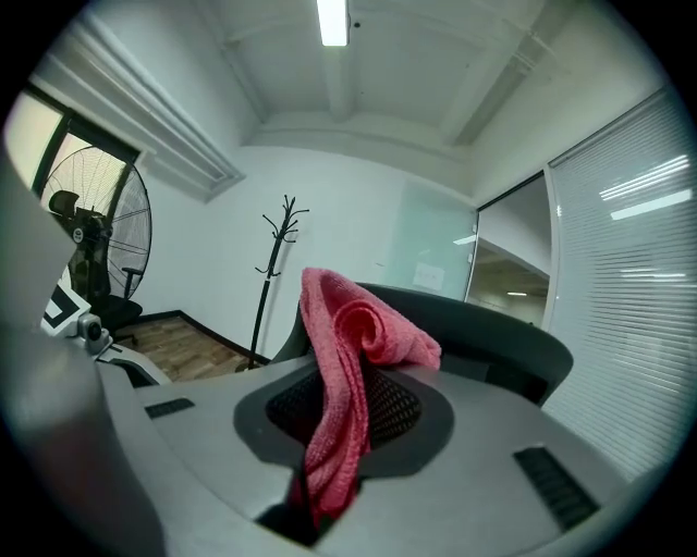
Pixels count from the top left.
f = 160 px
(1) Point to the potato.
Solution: I can't find the potato in this picture.
(2) I want to know how far the spot at (295, 302) is from the camera.
Solution: Approximately 5.2 feet.
(3) Find the cloth and give the pixel.
Solution: (346, 374)
(4) What's the camera depth reading for the spot at (422, 240)?
Solution: It's roughly 4.9 feet from the lens.
